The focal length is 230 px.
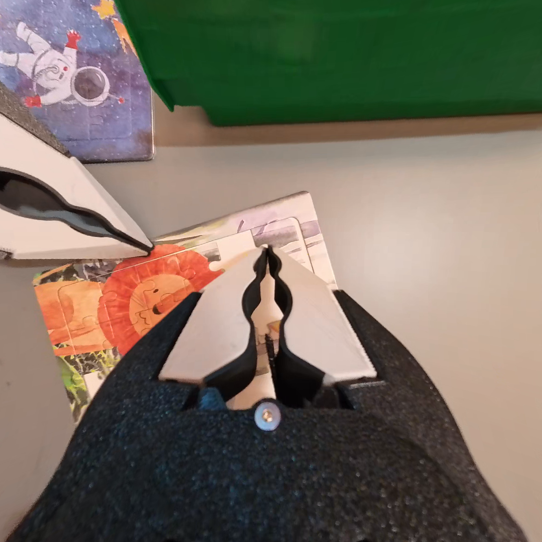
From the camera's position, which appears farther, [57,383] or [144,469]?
[57,383]

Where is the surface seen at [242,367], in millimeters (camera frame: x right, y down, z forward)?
(-9, 30, 70)

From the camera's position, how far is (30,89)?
166 mm

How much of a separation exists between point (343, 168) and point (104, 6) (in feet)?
0.683

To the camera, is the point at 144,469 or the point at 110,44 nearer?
the point at 144,469

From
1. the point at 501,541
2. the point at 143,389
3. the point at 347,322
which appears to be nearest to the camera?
the point at 501,541

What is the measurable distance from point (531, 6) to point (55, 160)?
8.37 inches

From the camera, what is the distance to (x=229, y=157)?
0.166 meters

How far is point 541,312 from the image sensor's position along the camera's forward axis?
0.157m

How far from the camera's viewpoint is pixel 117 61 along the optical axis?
16.4 centimetres

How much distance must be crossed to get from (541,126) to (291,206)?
179 millimetres

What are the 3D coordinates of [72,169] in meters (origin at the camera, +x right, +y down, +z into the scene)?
(-0.107, -0.055, 0.123)

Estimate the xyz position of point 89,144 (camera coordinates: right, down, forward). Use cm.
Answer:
(-13.3, -9.3, 16.6)

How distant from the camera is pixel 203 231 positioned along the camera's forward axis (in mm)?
167

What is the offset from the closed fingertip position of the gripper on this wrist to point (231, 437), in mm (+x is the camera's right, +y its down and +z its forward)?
(-8, 50, -104)

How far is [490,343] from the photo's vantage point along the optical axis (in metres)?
0.159

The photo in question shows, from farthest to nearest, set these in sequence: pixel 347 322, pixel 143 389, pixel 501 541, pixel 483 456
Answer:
pixel 483 456, pixel 347 322, pixel 143 389, pixel 501 541

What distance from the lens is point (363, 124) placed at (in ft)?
0.531

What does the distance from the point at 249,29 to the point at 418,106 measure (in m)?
0.117

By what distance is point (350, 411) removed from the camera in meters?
0.052

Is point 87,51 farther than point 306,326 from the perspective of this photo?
Yes

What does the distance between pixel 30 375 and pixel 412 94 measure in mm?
324

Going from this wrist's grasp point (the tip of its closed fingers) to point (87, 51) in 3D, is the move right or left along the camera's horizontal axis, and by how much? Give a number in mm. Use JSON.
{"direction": "left", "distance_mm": 132}

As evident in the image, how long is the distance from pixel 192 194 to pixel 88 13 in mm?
149

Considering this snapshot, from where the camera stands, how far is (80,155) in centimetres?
16.7

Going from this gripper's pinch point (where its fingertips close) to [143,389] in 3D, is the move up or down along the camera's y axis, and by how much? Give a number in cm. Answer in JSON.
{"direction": "down", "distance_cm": 4.7}

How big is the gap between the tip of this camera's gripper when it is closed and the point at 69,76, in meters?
0.193
